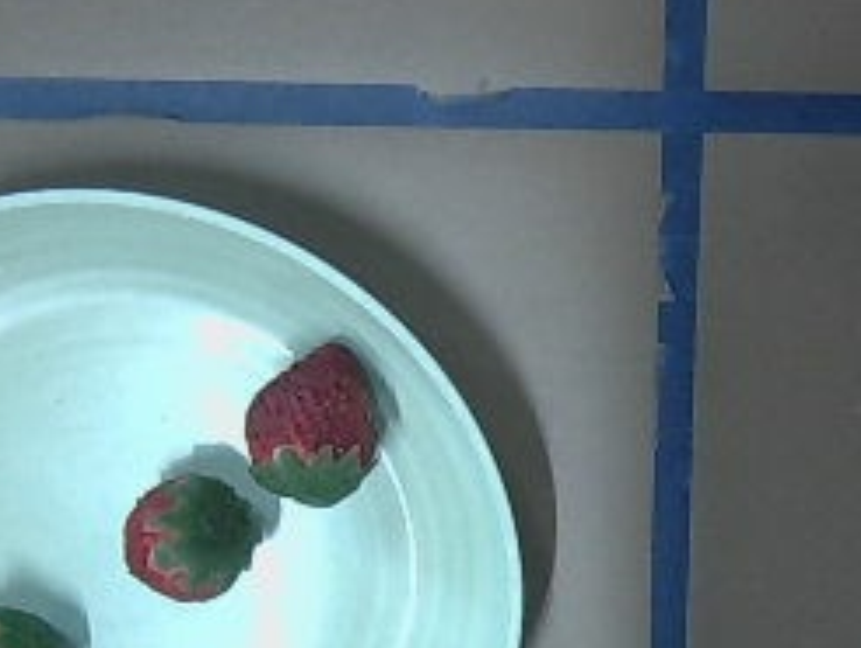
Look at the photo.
How wide does the strawberry at pixel [313, 425] measure? Roughly is fine.
3 centimeters.

Let me know the depth of the strawberry at pixel [313, 425]. Roughly is fine.
38 centimeters.

